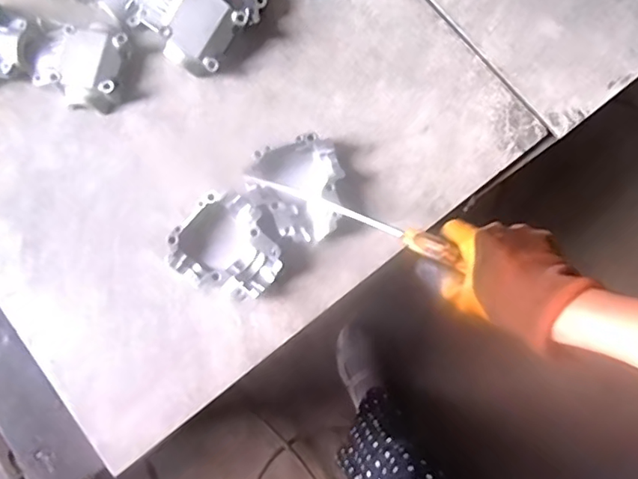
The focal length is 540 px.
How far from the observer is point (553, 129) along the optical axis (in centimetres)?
82.9

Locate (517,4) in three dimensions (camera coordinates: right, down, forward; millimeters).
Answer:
(321, -379, 871)

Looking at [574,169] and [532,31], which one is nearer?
[532,31]

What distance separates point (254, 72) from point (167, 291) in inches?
14.27

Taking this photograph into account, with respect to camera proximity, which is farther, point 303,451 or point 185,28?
point 303,451

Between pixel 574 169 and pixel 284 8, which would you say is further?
pixel 574 169

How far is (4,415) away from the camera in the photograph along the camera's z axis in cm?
74.1

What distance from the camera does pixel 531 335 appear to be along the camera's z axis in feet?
1.374

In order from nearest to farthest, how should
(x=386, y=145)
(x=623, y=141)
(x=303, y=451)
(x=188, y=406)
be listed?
(x=188, y=406) < (x=386, y=145) < (x=303, y=451) < (x=623, y=141)

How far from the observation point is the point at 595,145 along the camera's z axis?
133.4cm

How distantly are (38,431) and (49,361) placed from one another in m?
0.096

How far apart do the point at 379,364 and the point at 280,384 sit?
22.3 cm

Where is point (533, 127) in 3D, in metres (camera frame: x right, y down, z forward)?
(0.329, -0.172, 0.827)

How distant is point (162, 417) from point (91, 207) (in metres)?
0.323

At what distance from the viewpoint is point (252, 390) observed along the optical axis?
1.107 m

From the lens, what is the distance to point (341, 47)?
0.860 meters

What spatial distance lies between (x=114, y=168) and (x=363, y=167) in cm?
37.5

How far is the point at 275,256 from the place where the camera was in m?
0.741

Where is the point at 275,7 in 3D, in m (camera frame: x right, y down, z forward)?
(-0.069, -0.372, 0.862)

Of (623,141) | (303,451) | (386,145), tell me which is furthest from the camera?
(623,141)

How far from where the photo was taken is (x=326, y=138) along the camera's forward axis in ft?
2.675

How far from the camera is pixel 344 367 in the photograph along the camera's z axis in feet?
3.810

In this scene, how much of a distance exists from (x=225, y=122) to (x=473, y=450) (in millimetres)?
859
